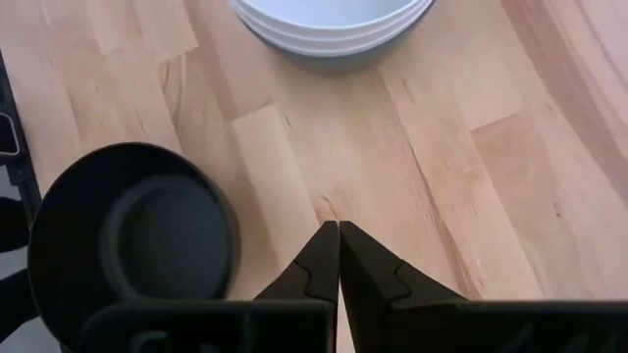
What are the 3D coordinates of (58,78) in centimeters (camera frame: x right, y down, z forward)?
(-24.8, -9.8, 30.9)

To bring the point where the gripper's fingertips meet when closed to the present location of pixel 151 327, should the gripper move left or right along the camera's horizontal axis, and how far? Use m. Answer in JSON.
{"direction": "left", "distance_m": 0.029}

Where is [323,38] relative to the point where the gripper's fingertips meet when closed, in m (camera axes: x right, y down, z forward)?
(-0.004, -0.103, 0.083)

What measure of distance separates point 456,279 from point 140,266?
0.264 meters

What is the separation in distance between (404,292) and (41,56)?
0.408m

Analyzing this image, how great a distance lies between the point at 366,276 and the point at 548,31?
28.9 cm

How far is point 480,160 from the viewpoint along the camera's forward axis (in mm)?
251

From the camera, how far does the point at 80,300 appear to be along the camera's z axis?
249 mm

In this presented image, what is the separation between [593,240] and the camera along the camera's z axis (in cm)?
23.6

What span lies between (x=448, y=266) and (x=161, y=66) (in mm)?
305

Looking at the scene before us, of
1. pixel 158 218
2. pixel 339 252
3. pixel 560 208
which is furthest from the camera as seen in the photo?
pixel 158 218

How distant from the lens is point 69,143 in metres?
0.301

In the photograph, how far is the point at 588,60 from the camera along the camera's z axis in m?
0.247

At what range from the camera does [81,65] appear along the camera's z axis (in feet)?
1.006

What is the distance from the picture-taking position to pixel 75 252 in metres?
0.258

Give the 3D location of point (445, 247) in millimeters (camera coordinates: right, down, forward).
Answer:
(105, 54, 248)

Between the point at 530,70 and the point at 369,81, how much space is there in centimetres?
12.7

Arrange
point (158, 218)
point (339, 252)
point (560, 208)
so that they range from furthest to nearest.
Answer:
point (158, 218) → point (560, 208) → point (339, 252)

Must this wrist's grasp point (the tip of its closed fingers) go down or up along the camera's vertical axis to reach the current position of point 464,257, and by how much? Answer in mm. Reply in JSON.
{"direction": "down", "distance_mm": 43}

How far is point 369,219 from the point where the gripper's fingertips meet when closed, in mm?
153

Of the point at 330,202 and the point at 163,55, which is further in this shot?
the point at 163,55

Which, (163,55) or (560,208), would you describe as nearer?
(560,208)

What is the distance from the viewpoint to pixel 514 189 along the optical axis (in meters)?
0.246

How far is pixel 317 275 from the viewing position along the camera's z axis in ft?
0.222

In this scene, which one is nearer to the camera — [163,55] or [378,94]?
[378,94]

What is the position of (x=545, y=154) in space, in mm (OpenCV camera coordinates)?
(181, -19, 245)

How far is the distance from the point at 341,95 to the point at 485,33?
5.00 inches
